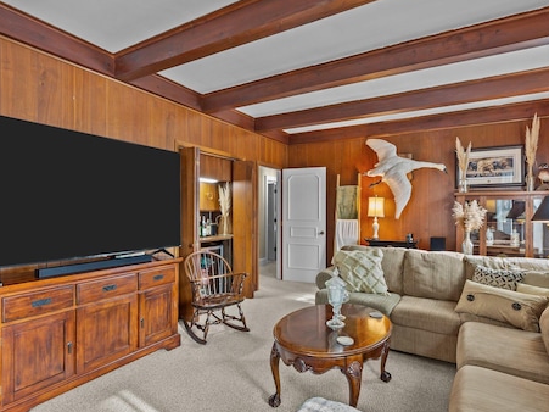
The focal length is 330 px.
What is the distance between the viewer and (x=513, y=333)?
7.57 ft

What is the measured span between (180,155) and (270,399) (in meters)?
2.75

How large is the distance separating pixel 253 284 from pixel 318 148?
107 inches

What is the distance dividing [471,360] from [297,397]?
1.16 metres

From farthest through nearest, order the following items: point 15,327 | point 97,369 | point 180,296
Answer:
point 180,296
point 97,369
point 15,327

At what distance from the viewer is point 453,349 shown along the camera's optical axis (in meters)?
2.67

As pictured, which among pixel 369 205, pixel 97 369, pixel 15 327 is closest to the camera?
pixel 15 327

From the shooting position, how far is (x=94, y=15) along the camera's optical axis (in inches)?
99.3

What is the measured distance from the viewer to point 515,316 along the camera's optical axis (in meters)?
2.42

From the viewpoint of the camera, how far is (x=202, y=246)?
4851 millimetres

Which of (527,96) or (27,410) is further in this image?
(527,96)

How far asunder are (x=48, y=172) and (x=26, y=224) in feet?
1.36

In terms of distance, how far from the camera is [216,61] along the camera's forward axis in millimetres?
3304

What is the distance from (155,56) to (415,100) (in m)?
3.01

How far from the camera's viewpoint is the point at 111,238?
9.60 ft

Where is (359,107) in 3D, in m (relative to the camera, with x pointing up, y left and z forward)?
(1.33, -1.17, 4.49)

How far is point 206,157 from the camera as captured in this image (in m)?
4.70

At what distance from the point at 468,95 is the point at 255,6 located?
2779mm

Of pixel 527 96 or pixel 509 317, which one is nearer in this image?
pixel 509 317

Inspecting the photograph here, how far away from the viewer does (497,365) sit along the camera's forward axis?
6.21 feet

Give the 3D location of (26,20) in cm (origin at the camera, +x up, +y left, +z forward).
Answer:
(140, 187, 257)

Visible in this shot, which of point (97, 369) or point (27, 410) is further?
point (97, 369)

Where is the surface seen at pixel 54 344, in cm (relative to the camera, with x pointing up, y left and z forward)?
(-98, 155, 236)
